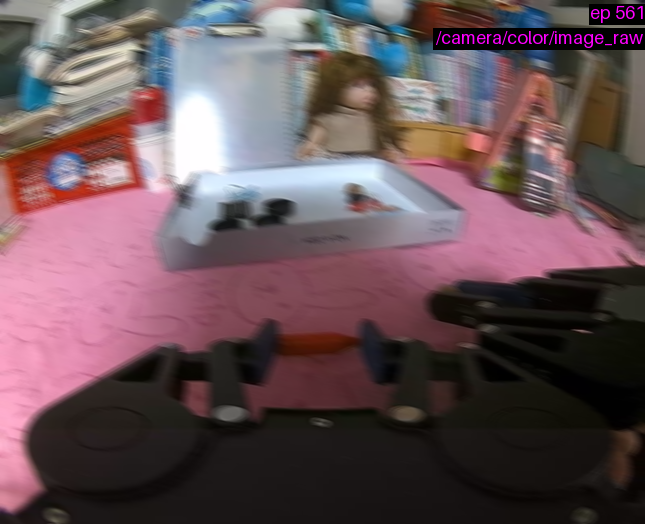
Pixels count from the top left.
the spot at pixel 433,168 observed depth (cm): 59.3
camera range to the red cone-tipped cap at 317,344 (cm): 13.7
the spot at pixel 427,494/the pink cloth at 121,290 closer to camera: spot at pixel 427,494
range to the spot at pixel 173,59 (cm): 41.2
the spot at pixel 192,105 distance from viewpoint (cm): 44.2
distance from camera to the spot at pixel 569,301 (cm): 12.5
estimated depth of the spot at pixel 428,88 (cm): 56.2
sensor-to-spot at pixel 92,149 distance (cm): 43.3
